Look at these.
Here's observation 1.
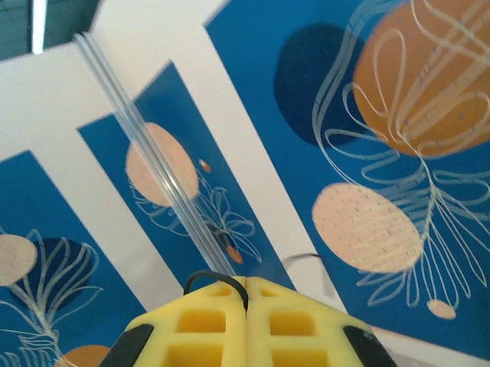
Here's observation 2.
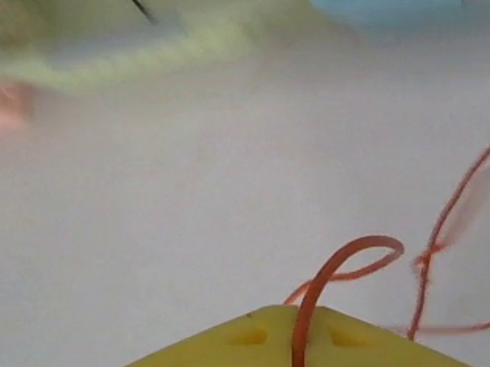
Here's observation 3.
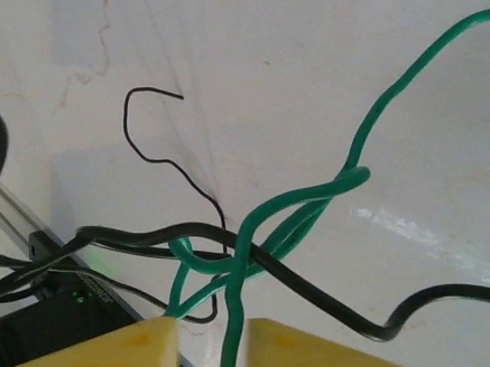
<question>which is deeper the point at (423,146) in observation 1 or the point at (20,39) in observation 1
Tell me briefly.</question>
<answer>The point at (20,39) in observation 1 is farther.</answer>
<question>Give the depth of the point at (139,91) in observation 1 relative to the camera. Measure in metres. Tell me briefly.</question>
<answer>Around 0.709 meters.</answer>
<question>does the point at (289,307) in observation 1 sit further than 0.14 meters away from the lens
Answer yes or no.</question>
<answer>No</answer>
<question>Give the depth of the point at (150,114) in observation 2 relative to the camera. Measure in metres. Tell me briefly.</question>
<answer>About 0.383 meters from the camera.</answer>
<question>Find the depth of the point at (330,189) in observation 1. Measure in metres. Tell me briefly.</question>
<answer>About 0.464 meters from the camera.</answer>
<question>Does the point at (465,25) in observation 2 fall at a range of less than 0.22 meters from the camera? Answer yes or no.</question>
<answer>No</answer>
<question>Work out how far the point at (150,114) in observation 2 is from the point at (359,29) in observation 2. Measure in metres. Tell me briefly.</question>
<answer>They're about 0.140 meters apart.</answer>
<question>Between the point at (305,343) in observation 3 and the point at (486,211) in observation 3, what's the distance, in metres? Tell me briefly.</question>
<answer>Somewhere around 0.092 meters.</answer>
